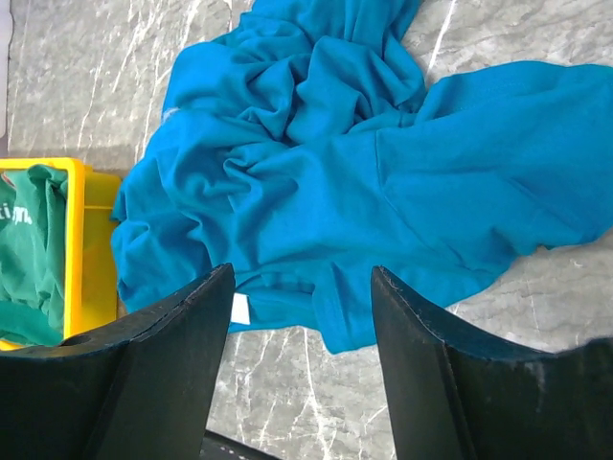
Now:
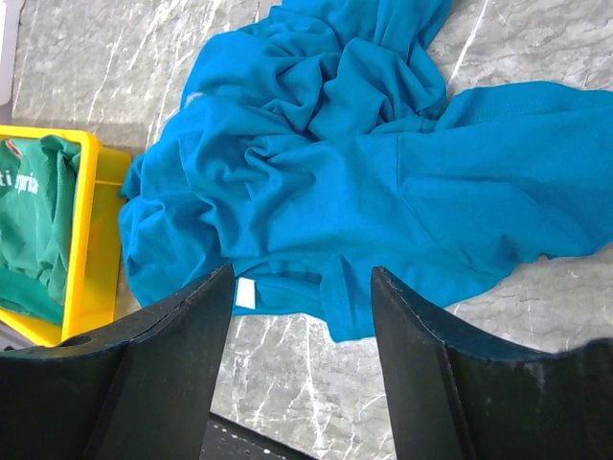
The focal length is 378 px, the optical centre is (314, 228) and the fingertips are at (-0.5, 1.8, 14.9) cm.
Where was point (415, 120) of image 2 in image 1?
[393, 114]
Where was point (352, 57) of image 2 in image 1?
[323, 56]
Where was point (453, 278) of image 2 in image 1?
[447, 277]
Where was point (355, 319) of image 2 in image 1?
[350, 328]
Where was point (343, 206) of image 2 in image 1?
[324, 211]
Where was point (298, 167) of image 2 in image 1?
[277, 174]
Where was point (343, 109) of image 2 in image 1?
[318, 111]
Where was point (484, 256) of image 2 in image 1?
[475, 252]
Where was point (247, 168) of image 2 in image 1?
[227, 180]
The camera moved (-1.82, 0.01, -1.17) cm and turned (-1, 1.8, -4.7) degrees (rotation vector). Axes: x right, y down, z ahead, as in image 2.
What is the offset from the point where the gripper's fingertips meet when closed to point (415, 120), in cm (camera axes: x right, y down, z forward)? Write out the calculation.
Match in image 1: (393, 114)
Lens distortion: small
With the camera's turn undone = (393, 114) rotated by (1, -1.8, 4.7) degrees = (390, 114)
Parallax in x = 390 - 415 = -25 px
Pixels from centre = 390 - 314 = 76 px
Depth = (focal length * move right - pixels from centre * move ahead) / parallax = (378 * (-1.82) - 76 * (-1.17)) / (-25) = (-687.96 - (-88.92)) / (-25) = -599.04 / (-25) = 24.0 cm
Right of the camera = (x - centre x) * depth / focal length = (415 - 314) * 24.0 / 378 = 6.4 cm
Down from the camera = (y - centre y) * depth / focal length = (120 - 228) * 24.0 / 378 = -6.9 cm
Offset = (right, down, depth) - fingertips = (6.4, -6.9, 24.0) - (-0.5, 1.8, 14.9) = (6.9, -8.7, 9.1) cm
Would the fingertips close on that exact spot? no
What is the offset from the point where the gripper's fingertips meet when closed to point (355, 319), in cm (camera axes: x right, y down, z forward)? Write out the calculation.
Match in image 1: (350, 328)
Lens distortion: small
With the camera's turn undone = (350, 328) rotated by (1, -1.8, 4.7) degrees = (330, 323)
Parallax in x = 330 - 355 = -25 px
Pixels from centre = 330 - 314 = 16 px
Depth = (focal length * move right - pixels from centre * move ahead) / parallax = (378 * (-1.82) - 16 * (-1.17)) / (-25) = (-687.96 - (-18.72)) / (-25) = -669.24 / (-25) = 26.8 cm
Right of the camera = (x - centre x) * depth / focal length = (355 - 314) * 26.8 / 378 = 2.9 cm
Down from the camera = (y - centre y) * depth / focal length = (319 - 228) * 26.8 / 378 = 6.5 cm
Offset = (right, down, depth) - fingertips = (2.9, 6.5, 26.8) - (-0.5, 1.8, 14.9) = (3.4, 4.7, 11.9) cm
Would the fingertips close on that exact spot? no
